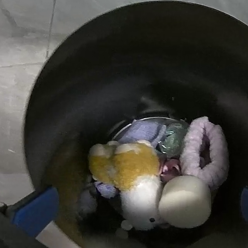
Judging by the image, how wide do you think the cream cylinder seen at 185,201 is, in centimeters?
6.1
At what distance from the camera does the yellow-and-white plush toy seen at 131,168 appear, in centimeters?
33.1
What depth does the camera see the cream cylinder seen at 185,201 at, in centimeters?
31.5
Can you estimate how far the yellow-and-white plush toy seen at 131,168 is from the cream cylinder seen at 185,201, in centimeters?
7.3
